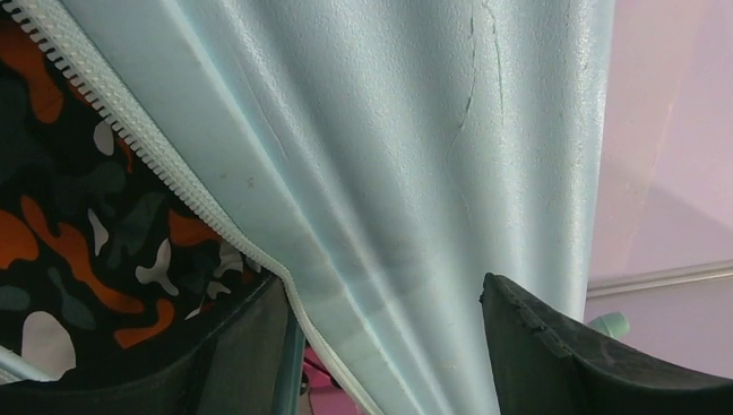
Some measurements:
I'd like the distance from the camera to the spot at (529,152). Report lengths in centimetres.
Its depth is about 15.0 centimetres.
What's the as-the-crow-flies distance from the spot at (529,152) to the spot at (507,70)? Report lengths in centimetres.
Best guess: 3.0 centimetres.
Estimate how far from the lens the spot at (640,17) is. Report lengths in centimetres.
54.8 centimetres from the camera.
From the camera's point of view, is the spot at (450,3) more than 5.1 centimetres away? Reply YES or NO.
YES
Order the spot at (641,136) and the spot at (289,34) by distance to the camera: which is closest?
Looks like the spot at (289,34).
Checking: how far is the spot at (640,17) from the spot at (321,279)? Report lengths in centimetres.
That's roughly 56.6 centimetres.
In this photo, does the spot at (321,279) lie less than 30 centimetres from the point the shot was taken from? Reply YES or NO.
YES
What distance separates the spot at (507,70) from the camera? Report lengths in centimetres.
Approximately 13.1 centimetres.
